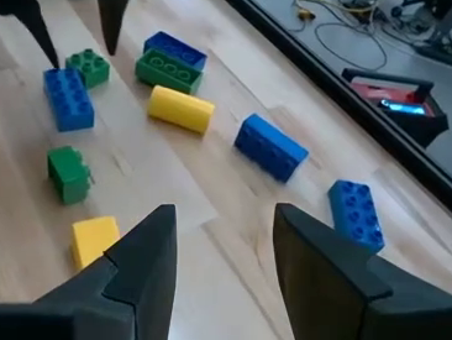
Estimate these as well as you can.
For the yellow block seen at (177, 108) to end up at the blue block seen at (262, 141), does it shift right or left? Right.
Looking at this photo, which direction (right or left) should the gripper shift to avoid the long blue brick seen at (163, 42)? Right.
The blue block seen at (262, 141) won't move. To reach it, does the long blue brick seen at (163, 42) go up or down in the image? Down.
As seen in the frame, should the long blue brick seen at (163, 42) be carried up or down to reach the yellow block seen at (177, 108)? Down.
